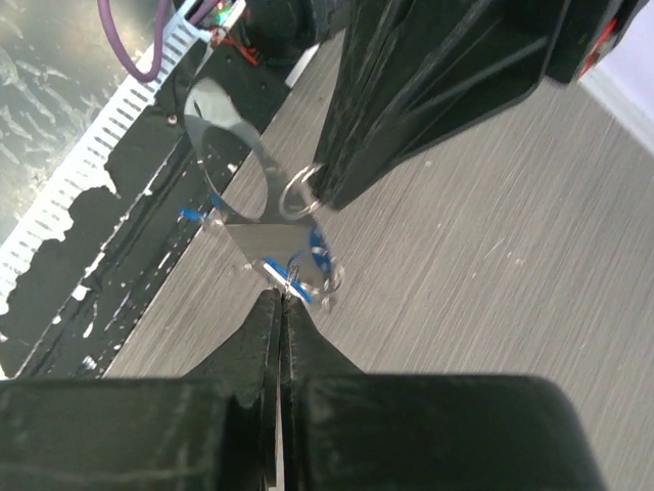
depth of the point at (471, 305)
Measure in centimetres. 52.1 centimetres
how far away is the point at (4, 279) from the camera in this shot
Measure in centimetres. 34.7 centimetres
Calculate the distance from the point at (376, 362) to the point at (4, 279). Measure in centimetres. 35.9 centimetres
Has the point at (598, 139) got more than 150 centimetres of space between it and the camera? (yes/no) no
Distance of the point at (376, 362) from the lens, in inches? 18.6 inches
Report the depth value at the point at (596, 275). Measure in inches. 23.3 inches
